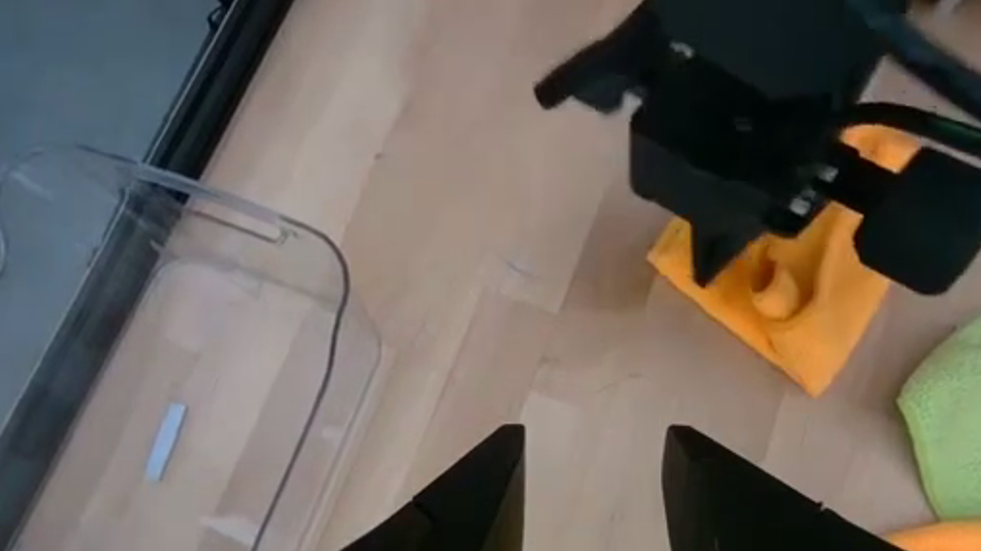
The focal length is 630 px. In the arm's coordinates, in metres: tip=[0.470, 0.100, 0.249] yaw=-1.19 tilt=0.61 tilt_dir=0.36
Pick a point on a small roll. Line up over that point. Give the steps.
Small roll: at (769, 288)
Spot straight below the gripper: (553, 501)
Gap right in the image ≈ 0.119 m
Gap up in the image ≈ 0.113 m
Image right, in the arm's axes = (cos(yaw), sin(yaw)) = (cos(-1.19), sin(-1.19)) = (0.372, -0.928)
Image up, in the arm's axes = (-sin(yaw), cos(yaw)) = (0.928, 0.372)
Move = gap right × image right + gap up × image up = 0.119 × (0.372, -0.928) + 0.113 × (0.928, 0.372) = (0.149, -0.068) m
Goal = tip + move = (0.470, 0.100) + (0.149, -0.068) = (0.619, 0.032) m
Length of the move = √(0.149² + (-0.068)²) = 0.164 m
Lined up already (within 0.02 m)? 0.164 ≥ 0.02, so no
